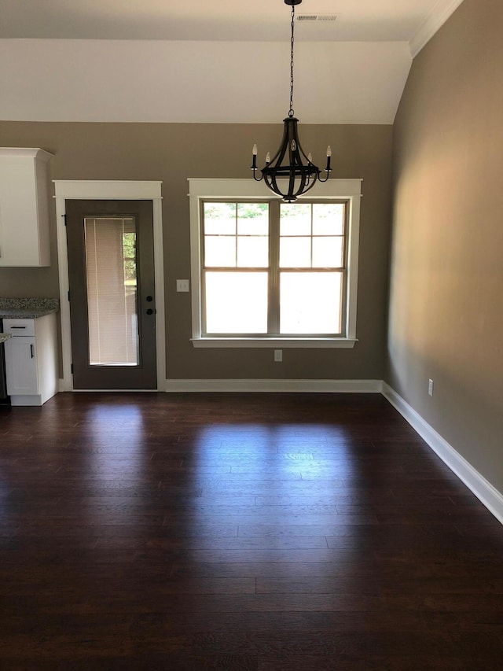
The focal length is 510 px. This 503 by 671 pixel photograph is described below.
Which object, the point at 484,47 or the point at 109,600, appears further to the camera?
the point at 484,47

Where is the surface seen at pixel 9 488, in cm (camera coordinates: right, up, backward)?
(-153, -96, -319)

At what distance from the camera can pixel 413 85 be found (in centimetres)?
436

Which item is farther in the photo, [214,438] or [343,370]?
[343,370]

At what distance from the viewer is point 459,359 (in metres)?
3.38

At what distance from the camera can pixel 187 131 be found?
4969 millimetres

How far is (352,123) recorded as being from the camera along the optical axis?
4973 millimetres

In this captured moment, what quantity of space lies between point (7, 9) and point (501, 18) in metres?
3.38

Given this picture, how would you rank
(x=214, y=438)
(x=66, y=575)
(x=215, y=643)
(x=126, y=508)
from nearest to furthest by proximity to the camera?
(x=215, y=643) → (x=66, y=575) → (x=126, y=508) → (x=214, y=438)

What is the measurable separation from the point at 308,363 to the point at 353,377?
0.51 metres

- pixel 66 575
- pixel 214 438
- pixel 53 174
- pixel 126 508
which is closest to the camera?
pixel 66 575

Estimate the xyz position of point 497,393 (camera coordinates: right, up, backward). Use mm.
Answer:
(1392, -329, -2854)

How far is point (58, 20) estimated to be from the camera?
12.9ft

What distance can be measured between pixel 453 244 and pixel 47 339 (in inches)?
151

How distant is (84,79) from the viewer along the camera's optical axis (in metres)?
4.52

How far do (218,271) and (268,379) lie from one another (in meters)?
1.25

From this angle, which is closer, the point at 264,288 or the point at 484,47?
the point at 484,47

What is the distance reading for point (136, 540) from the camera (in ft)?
8.54

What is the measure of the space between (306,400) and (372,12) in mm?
3363

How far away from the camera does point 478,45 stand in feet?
10.2

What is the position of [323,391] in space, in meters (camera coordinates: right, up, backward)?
(0.77, -0.60, -5.40)

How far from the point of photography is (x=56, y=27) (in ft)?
13.3

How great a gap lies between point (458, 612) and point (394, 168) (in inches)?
160
